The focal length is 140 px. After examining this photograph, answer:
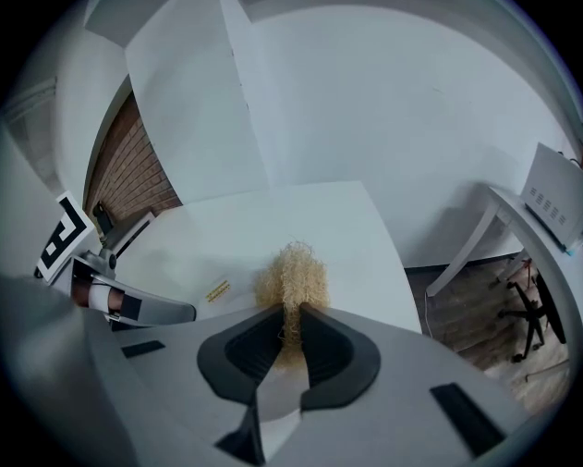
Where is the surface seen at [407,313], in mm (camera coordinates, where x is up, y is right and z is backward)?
(-78, 113, -100)

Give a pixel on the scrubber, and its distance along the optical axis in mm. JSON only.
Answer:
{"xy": [293, 280], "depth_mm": 111}

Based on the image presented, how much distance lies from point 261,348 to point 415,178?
2.182 feet

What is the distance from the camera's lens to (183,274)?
20.0cm

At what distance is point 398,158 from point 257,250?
54.8 cm

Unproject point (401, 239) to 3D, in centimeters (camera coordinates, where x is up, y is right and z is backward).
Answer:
(-3.3, 57.3, -61.6)

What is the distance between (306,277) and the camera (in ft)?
0.366

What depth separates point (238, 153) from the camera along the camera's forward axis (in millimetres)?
319

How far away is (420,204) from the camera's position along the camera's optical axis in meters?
0.473

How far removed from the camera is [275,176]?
1.304ft

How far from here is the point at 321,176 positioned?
19.37 inches

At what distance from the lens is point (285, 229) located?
0.229 metres

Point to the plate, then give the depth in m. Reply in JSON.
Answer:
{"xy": [204, 266], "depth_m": 0.203}

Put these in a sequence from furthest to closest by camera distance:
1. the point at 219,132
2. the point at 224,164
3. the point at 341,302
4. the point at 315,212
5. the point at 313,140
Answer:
the point at 313,140 > the point at 224,164 > the point at 219,132 > the point at 315,212 > the point at 341,302

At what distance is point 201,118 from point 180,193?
29.1 centimetres

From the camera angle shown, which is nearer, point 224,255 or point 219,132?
point 224,255

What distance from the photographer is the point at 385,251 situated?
6.23 inches

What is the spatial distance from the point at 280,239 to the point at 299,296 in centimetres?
12.0

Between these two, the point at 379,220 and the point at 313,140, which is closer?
the point at 379,220
